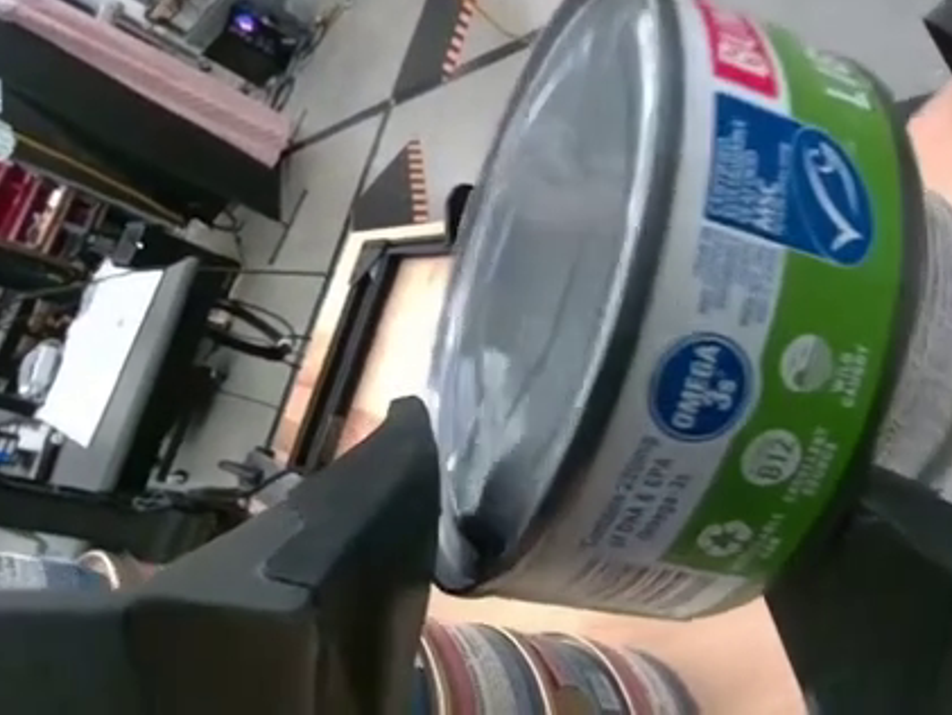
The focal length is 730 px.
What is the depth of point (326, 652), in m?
0.064
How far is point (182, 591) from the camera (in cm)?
5.7
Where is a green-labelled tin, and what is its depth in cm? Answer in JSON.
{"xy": [674, 333], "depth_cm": 6.8}
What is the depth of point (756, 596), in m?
0.086
